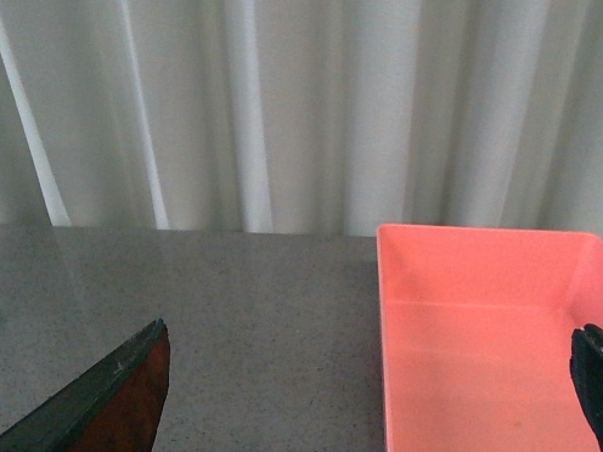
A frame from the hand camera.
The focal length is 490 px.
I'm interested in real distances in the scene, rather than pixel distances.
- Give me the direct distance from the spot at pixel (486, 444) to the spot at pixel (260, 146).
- Approximately 44.6 cm.
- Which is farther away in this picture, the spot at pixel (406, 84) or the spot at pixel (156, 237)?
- The spot at pixel (156, 237).
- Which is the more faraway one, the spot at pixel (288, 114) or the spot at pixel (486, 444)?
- The spot at pixel (288, 114).
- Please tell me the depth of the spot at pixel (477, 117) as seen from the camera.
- Approximately 62.9 cm.
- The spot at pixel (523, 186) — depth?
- Approximately 67.2 cm.
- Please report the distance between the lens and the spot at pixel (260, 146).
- Approximately 66.0 cm.
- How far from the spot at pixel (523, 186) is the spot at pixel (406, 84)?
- Approximately 23.0 cm.
